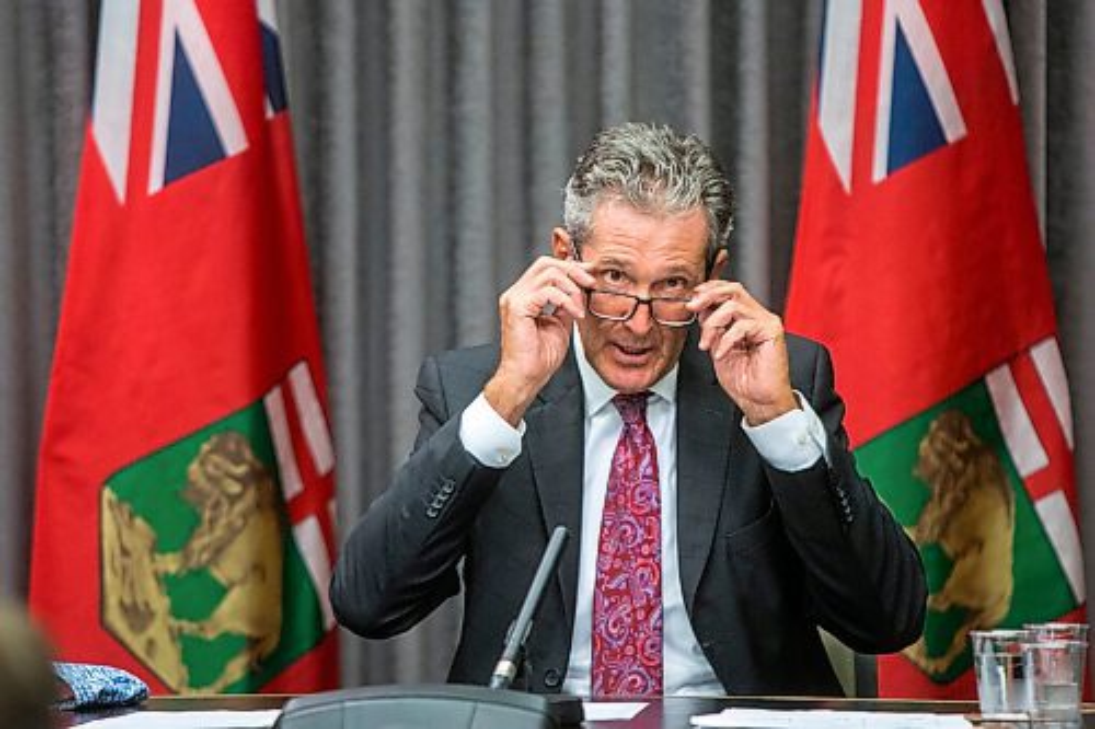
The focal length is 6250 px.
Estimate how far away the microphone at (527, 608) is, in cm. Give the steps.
Edges: (561, 526), (498, 689)
Physical span across the line of sight ≈ 17.5 cm
Apparent span = sqrt((561 - 498)^2 + (689 - 526)^2) = 175 px
Distance = focal length * physical span / apparent span = 6250 * 17.5 / 175 = 625.0 cm
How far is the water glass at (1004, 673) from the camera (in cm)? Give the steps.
Edges: (999, 629), (1001, 718)
Physical span across the line of sight ≈ 9.2 cm
Apparent span = sqrt((1001 - 999)^2 + (718 - 629)^2) = 89 px
Distance = focal length * physical span / apparent span = 6250 * 9.2 / 89 = 646.1 cm
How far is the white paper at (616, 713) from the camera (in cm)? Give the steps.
Edges: (582, 704), (649, 704)
Physical span across the line of sight ≈ 7.0 cm
Apparent span = 649 - 582 = 67 px
Distance = focal length * physical span / apparent span = 6250 * 7.0 / 67 = 653.0 cm
